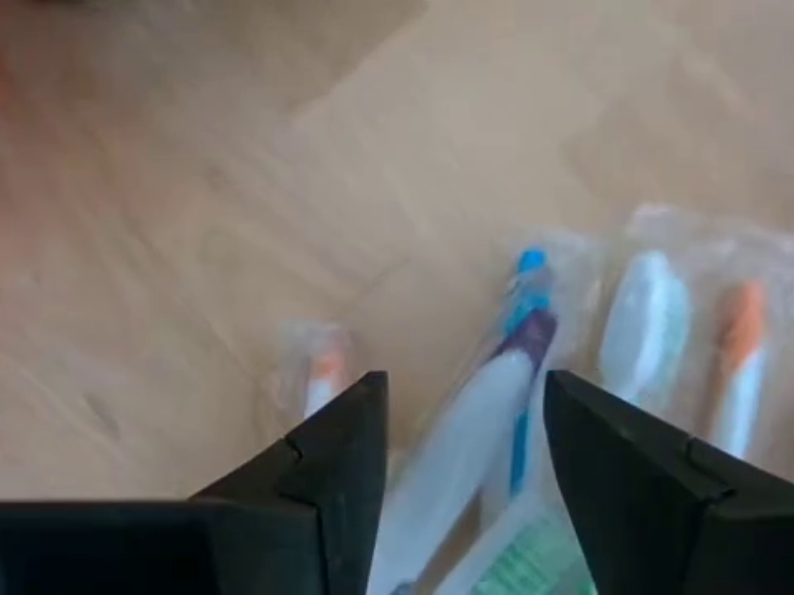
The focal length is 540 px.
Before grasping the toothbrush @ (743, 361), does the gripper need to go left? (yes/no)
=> no
